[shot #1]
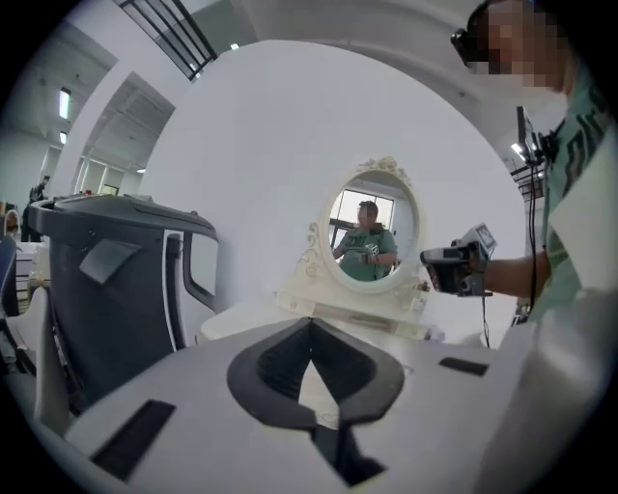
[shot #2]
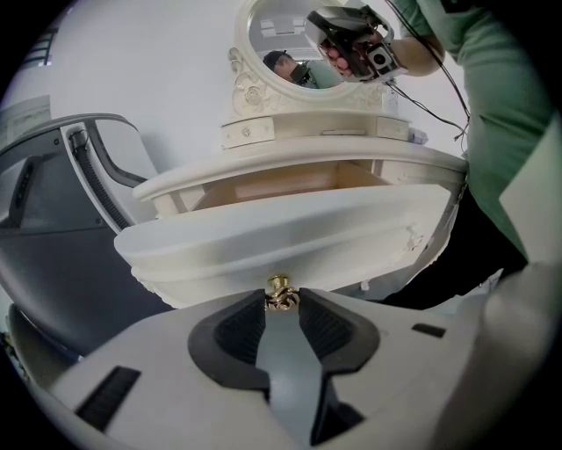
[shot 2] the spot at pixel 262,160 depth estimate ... 16.6 cm.
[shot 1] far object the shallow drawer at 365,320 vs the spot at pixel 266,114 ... The spot at pixel 266,114.
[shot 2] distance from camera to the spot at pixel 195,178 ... 16.9 cm.
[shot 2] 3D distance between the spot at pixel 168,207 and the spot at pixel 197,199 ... 6.5 cm.
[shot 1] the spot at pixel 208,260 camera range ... 54.6 cm.
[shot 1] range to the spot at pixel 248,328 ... 41.4 cm.
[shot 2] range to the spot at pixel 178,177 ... 16.8 cm.
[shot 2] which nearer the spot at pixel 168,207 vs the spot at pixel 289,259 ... The spot at pixel 289,259.
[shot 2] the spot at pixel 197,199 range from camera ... 24.5 cm.
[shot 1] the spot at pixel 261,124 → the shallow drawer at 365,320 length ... 133.1 cm.
